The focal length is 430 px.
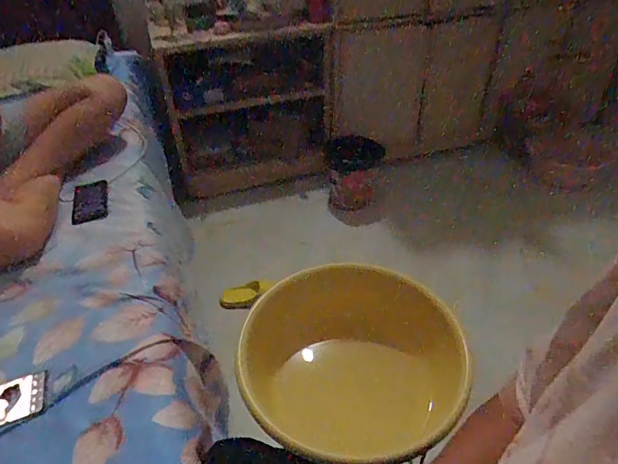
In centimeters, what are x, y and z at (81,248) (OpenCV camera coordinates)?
(-47.8, 3.4, 90.0)

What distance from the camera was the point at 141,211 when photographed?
1050 millimetres

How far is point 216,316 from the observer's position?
4.905 ft

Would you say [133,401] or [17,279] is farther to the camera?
[17,279]

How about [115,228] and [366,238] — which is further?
[366,238]

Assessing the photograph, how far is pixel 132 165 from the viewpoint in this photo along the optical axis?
1195 millimetres

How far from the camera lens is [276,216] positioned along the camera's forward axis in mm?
1510

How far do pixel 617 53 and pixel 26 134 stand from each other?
1.206 m

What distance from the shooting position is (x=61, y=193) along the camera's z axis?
1.055 m

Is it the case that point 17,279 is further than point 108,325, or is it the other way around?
point 17,279

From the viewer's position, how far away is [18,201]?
96.5cm

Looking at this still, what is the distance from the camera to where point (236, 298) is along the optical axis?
1494mm

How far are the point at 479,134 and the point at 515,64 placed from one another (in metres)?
0.117

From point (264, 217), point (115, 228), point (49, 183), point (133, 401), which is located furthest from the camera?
point (264, 217)

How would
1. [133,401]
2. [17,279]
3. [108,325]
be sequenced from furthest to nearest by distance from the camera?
[17,279] → [108,325] → [133,401]

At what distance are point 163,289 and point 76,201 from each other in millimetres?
393

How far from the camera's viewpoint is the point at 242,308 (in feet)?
4.925

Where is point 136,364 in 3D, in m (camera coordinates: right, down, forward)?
(-0.270, 0.207, 0.667)

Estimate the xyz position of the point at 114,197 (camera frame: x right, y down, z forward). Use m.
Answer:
(-0.480, -0.085, 1.056)

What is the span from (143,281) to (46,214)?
0.340 meters

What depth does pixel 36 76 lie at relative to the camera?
3.809 feet

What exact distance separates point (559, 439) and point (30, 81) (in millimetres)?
1353

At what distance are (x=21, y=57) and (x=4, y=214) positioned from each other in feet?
1.539
